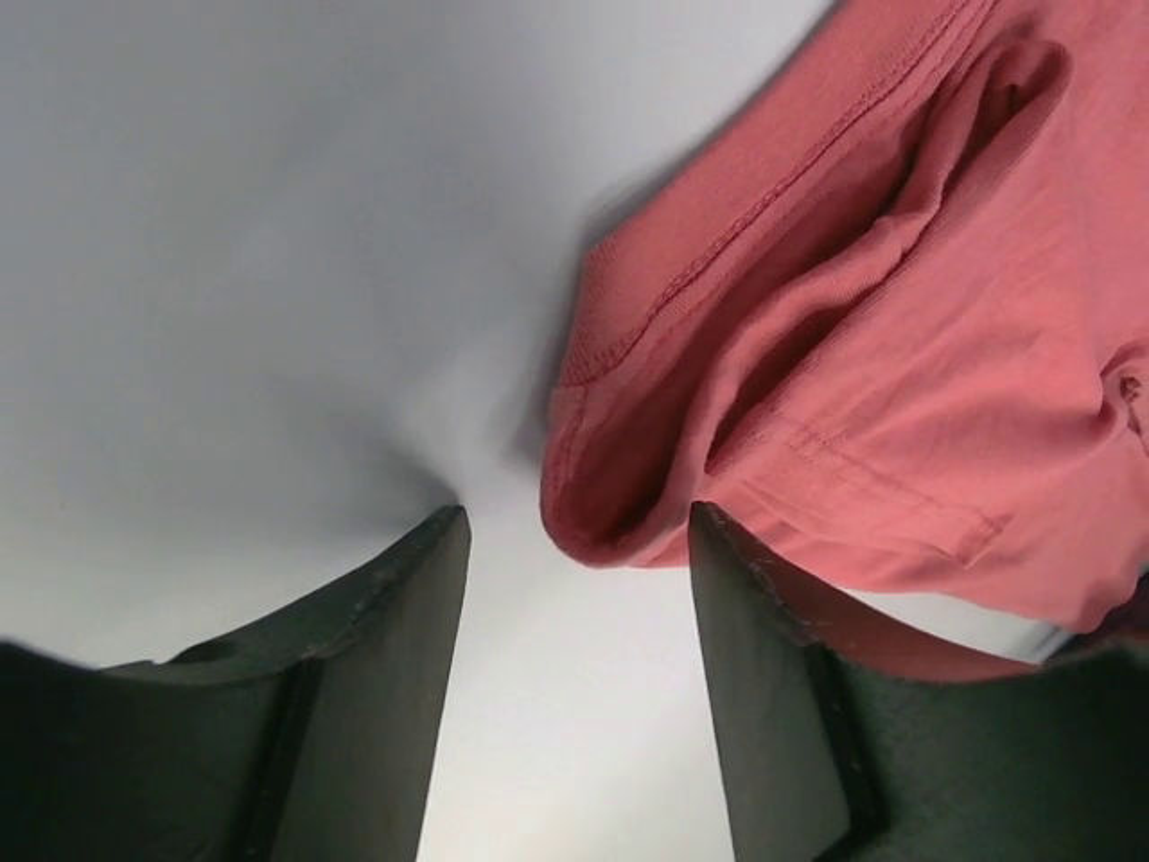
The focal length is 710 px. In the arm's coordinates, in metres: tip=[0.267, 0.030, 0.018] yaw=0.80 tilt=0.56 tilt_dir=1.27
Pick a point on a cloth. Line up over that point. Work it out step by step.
Cloth: pixel (864, 336)
Going straight down, the gripper lands at: (563, 509)
Gap right in the picture ≈ 0.069 m
Gap up in the picture ≈ 0.028 m
Picture right, in the arm's axes = (cos(yaw), sin(yaw)) = (cos(0.80), sin(0.80)) = (0.697, 0.717)
Picture up, in the arm's axes = (-sin(yaw), cos(yaw)) = (-0.717, 0.697)
Move = gap right * picture right + gap up * picture up = 0.069 * (0.697, 0.717) + 0.028 * (-0.717, 0.697) = (0.028, 0.069) m
Target = tip + move = (0.267, 0.030) + (0.028, 0.069) = (0.295, 0.099) m
Length of the move = sqrt(0.028^2 + 0.069^2) = 0.074 m
Lined up to begin with (within 0.02 m)? 0.074 >= 0.02, so no
